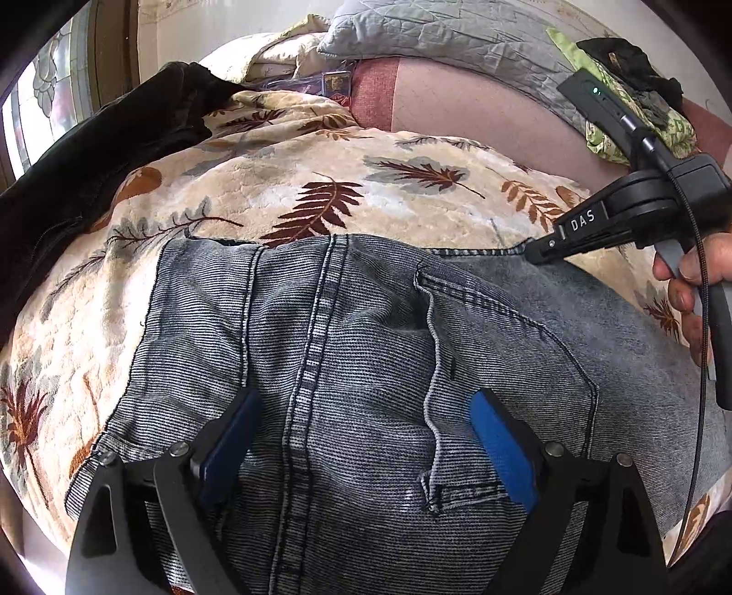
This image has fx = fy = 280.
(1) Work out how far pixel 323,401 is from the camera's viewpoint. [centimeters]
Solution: It's about 10 centimeters away.
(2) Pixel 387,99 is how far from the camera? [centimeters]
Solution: Pixel 387,99 sits about 45 centimeters away.
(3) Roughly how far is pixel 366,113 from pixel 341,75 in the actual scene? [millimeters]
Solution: Just about 107 millimeters.
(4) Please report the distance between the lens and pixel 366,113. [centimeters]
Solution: Close to 48 centimeters.
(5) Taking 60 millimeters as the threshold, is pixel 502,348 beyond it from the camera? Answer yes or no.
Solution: Yes
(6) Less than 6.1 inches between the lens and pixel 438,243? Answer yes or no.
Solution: No
